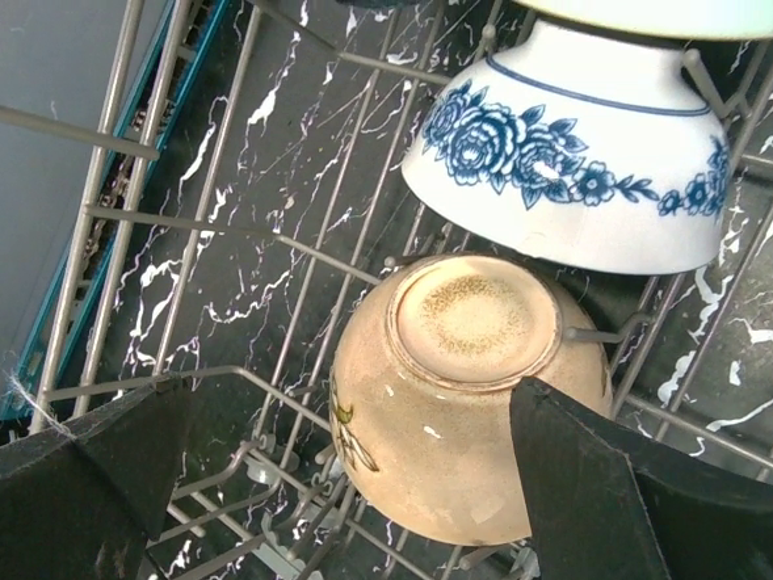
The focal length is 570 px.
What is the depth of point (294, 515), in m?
0.382
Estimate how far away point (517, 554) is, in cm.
29.5
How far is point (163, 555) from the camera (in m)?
0.451
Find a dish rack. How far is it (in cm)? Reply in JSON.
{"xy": [331, 517], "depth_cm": 37.1}
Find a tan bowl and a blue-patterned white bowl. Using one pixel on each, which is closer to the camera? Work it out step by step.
Tan bowl: pixel (454, 328), depth ≈ 19.5 cm
Blue-patterned white bowl: pixel (566, 158), depth ≈ 16.1 cm
Comparison: 16.1 < 19.5
Closer to the camera: blue-patterned white bowl
